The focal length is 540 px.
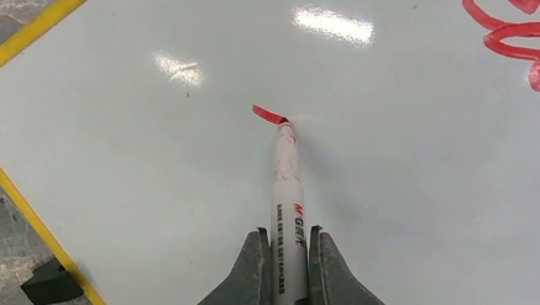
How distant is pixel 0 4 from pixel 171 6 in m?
0.121

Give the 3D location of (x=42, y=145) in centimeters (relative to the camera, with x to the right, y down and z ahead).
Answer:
(-9.1, -0.3, 22.0)

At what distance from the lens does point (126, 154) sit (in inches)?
8.28

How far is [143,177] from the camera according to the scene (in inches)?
8.35

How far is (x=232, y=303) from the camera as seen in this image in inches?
3.54

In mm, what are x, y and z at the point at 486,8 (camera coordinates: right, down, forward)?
(63, -42, 154)

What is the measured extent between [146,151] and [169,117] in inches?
0.71

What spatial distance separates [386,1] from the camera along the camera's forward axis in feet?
0.530

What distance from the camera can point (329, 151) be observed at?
0.607 ft

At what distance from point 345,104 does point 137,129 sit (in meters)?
0.080

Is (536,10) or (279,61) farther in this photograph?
(279,61)

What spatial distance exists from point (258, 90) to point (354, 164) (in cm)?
4.1

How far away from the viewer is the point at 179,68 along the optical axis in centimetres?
19.0

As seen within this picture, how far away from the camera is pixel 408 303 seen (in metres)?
0.198

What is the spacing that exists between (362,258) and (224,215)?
0.182 ft

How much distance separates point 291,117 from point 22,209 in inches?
5.19

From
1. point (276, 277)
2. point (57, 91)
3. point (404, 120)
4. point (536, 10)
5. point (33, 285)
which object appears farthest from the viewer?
point (33, 285)

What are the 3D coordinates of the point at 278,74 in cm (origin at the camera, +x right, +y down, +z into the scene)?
(0.3, -2.6, 18.0)

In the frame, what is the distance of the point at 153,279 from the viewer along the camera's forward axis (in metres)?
0.231

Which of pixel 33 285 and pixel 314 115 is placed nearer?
pixel 314 115

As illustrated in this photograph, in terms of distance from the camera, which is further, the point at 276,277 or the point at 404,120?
the point at 404,120

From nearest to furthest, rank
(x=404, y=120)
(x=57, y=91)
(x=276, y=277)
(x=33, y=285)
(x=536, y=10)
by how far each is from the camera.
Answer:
(x=276, y=277) < (x=536, y=10) < (x=404, y=120) < (x=57, y=91) < (x=33, y=285)

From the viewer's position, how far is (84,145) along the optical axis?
214 mm
